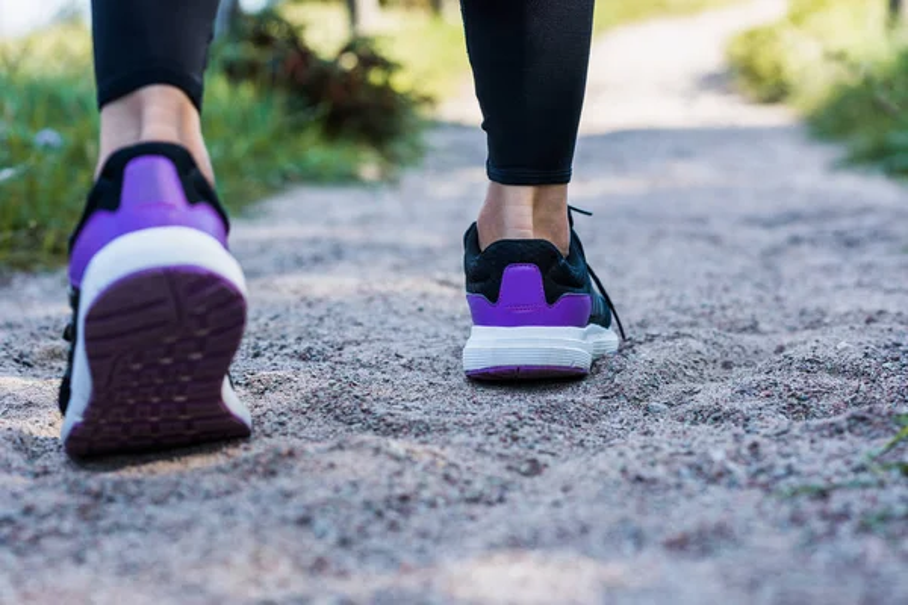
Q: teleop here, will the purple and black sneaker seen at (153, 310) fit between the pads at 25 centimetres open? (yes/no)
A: yes
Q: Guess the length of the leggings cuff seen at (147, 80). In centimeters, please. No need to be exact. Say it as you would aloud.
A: six centimetres
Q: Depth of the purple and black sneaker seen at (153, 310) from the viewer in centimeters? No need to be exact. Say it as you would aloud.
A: ninety centimetres
